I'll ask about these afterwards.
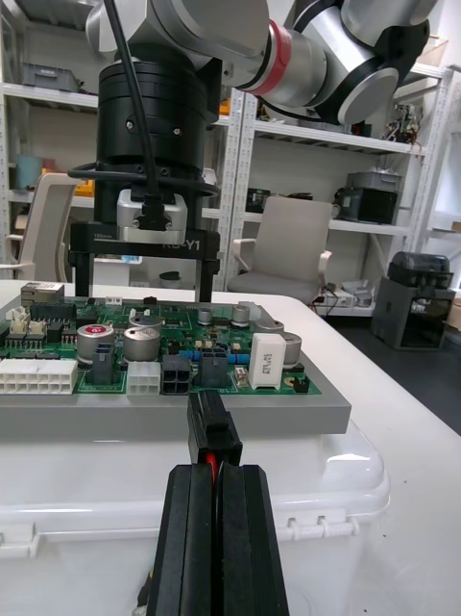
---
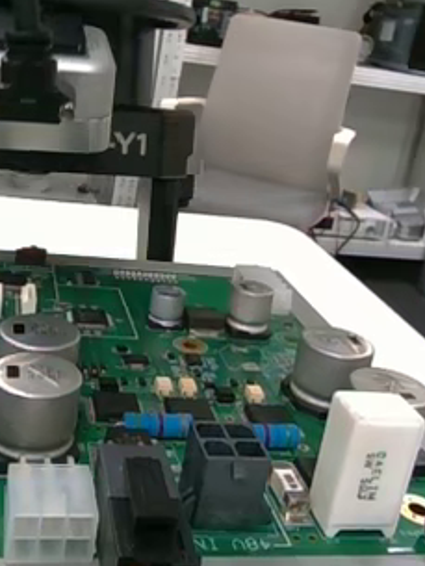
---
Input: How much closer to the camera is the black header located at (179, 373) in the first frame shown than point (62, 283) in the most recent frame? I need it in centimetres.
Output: 6.0 cm
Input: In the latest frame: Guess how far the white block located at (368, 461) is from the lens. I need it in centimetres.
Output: about 13.0 cm
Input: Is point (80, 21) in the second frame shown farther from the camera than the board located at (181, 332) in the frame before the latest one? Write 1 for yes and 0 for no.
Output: 0
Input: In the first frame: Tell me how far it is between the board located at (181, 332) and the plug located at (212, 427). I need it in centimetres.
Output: about 13.2 cm
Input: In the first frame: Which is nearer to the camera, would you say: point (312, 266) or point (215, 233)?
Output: point (215, 233)
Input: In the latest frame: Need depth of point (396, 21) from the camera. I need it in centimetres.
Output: about 283.8 cm
